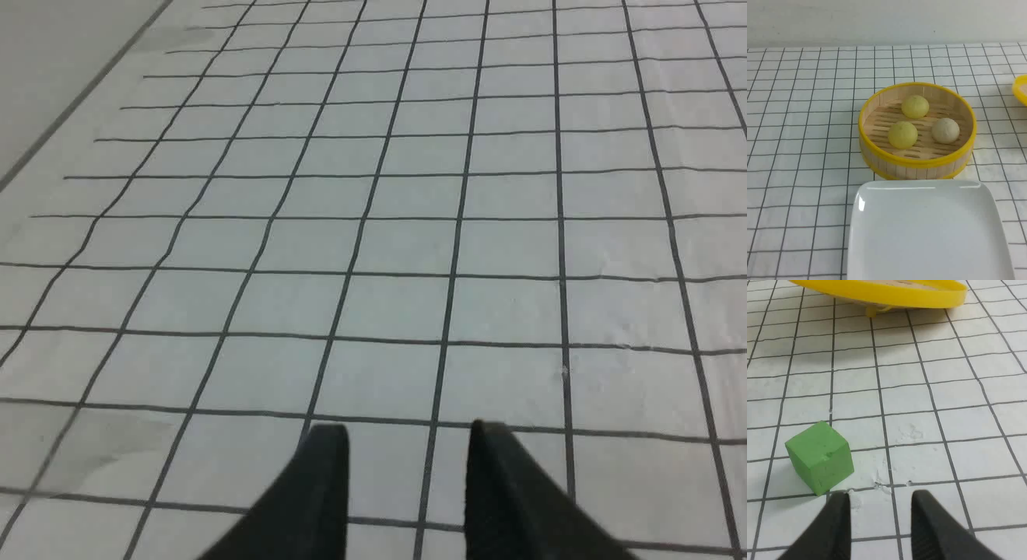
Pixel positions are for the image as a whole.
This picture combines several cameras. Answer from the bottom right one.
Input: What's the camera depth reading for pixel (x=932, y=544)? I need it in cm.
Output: The depth is 7.8cm.
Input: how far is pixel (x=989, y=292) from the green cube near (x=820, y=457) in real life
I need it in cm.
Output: Roughly 36.7cm in a straight line.
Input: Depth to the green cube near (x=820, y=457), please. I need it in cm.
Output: 23.6cm.
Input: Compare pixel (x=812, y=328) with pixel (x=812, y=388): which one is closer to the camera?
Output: Pixel (x=812, y=388) is in front.
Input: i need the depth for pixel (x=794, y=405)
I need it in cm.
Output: It's roughly 33.3cm from the lens.
